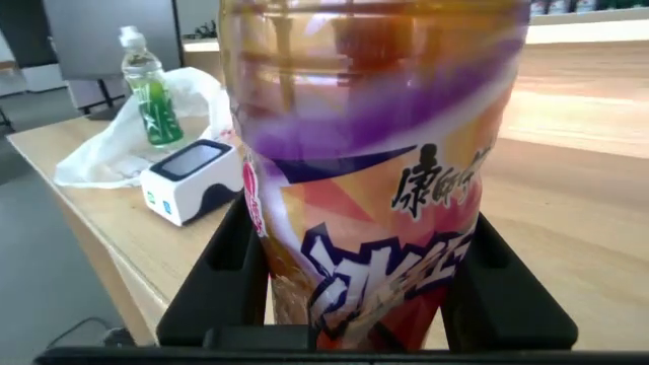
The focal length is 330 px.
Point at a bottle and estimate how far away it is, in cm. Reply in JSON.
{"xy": [143, 70], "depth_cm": 60.2}
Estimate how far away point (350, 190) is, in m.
0.063
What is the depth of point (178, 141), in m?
0.679
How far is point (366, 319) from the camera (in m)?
0.080
